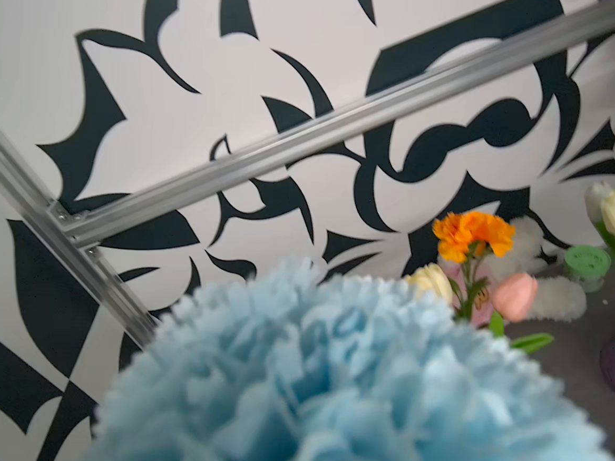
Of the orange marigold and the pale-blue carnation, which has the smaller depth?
Should be the pale-blue carnation.

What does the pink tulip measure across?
1.6 inches or so.

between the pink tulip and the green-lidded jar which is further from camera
The green-lidded jar is farther.

